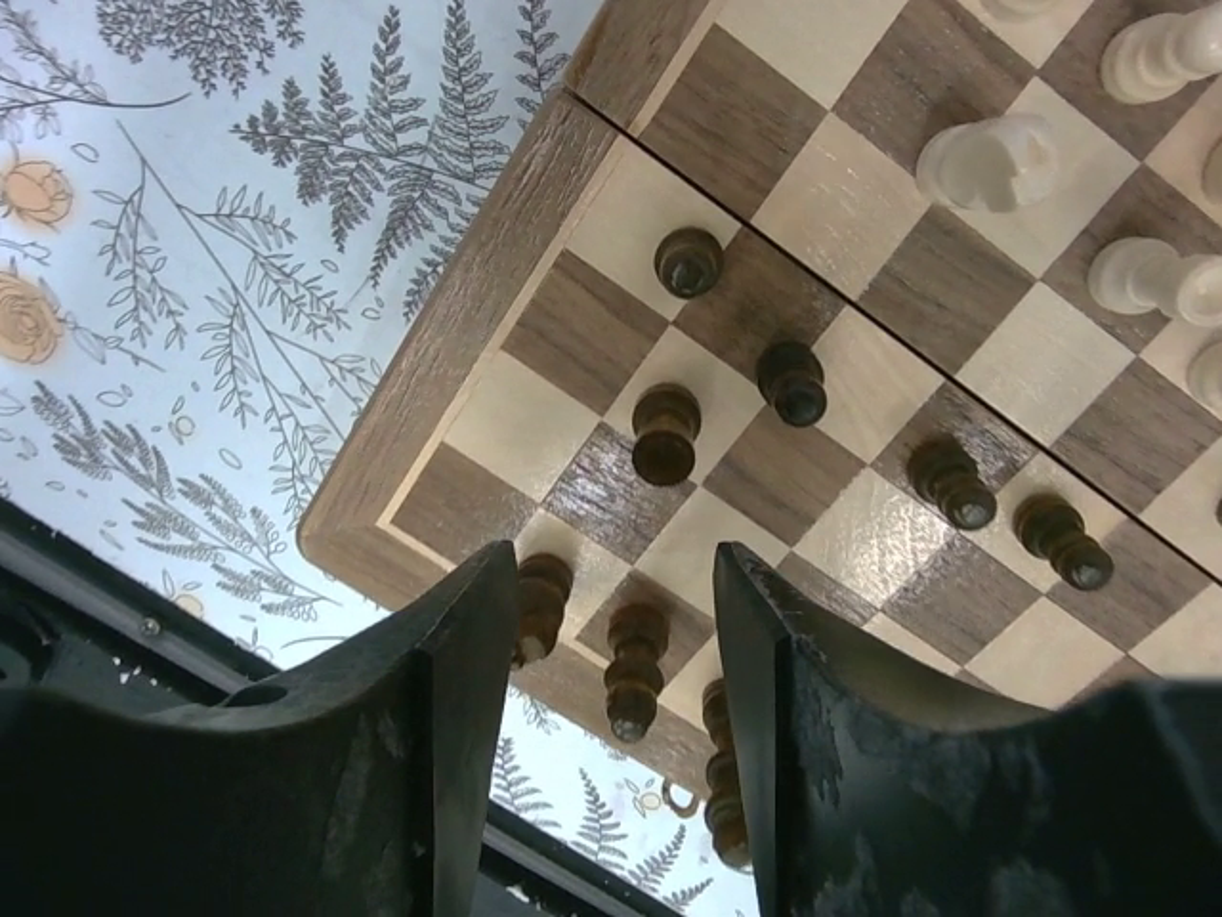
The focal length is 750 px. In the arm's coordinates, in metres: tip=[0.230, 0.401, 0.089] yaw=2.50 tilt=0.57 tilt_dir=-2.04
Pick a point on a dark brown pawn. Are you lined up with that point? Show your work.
Dark brown pawn: pixel (1051, 526)
Spot straight below the gripper: (632, 484)
Error right in the image ~ 0.102 m
Error up in the image ~ -0.005 m
Image right, in the arm's axes = (cos(yaw), sin(yaw)) = (cos(2.50), sin(2.50)) = (-0.801, 0.598)
Image up, in the arm's axes = (-sin(yaw), cos(yaw)) = (-0.598, -0.801)
Move = error right * image right + error up * image up = 0.102 * (-0.801, 0.598) + (-0.005) * (-0.598, -0.801) = (-0.079, 0.065) m
New position = tip + move = (0.230, 0.401) + (-0.079, 0.065) = (0.151, 0.466) m
Length of the move = sqrt((-0.079)**2 + 0.065**2) = 0.102 m
Lined up (within 0.02 m)? 0.102 >= 0.02, so no
